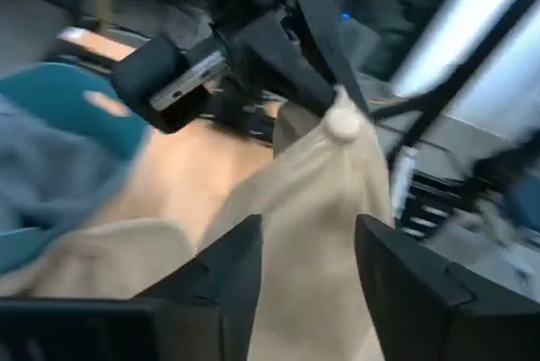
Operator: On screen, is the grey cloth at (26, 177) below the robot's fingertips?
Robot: no
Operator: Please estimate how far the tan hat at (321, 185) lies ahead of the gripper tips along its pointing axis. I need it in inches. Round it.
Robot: 2
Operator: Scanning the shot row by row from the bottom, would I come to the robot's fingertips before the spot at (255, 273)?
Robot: no
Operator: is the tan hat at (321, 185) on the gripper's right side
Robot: yes
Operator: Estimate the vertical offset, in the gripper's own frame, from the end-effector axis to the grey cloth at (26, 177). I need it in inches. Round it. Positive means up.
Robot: -3
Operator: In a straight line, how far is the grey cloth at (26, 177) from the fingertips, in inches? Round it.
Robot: 15
